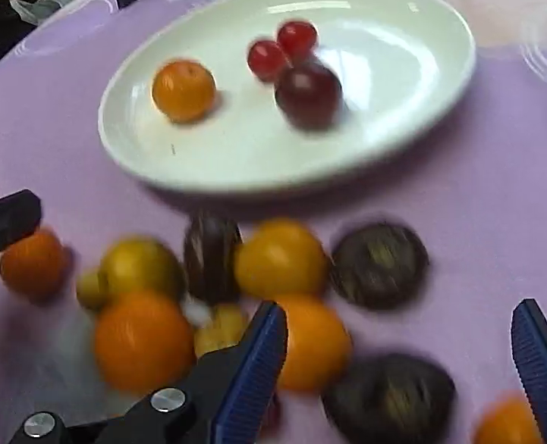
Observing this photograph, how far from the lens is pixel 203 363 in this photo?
98 millimetres

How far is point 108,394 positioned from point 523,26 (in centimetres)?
36.8

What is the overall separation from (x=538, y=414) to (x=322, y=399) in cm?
10.7

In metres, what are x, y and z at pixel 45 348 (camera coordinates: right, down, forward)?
(-0.131, 0.070, 0.233)

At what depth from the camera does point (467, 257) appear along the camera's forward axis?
202 mm

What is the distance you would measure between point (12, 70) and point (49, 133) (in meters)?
0.197

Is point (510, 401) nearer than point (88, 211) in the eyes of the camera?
Yes

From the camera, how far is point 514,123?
244 millimetres

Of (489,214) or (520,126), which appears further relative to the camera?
(520,126)

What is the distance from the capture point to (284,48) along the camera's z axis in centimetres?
32.1

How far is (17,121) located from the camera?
0.403 m

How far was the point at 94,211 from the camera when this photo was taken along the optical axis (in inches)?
11.43

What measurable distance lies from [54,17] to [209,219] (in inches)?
20.86

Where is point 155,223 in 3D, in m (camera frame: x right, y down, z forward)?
(-0.070, 0.001, 0.268)

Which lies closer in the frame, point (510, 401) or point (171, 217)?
point (510, 401)

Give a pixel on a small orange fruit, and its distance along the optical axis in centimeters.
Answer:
(511,442), 12.4 centimeters

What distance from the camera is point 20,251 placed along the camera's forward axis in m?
0.239

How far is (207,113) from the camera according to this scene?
1.035 ft

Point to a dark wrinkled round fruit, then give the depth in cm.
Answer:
[390,400], 15.1 cm
